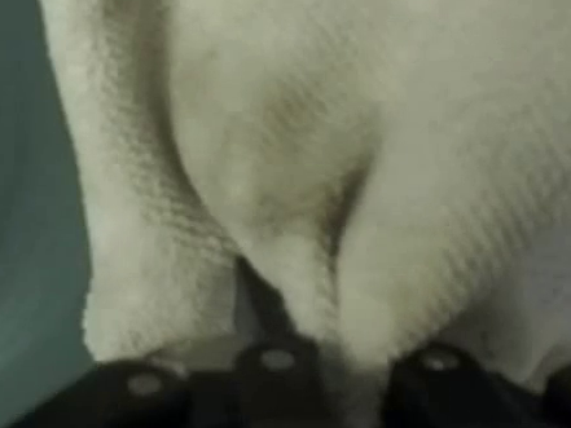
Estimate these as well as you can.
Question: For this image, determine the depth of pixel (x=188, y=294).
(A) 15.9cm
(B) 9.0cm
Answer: (A) 15.9cm

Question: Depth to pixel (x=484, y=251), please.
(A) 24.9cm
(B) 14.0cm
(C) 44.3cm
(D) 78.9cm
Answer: (B) 14.0cm

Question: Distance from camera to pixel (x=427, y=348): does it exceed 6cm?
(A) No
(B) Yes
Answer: (B) Yes

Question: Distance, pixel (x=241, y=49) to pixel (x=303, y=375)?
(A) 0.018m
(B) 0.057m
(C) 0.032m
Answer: (B) 0.057m

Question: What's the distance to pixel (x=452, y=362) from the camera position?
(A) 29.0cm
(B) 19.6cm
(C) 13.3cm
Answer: (C) 13.3cm

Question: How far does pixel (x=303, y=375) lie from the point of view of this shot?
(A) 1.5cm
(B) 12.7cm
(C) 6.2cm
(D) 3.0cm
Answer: (B) 12.7cm

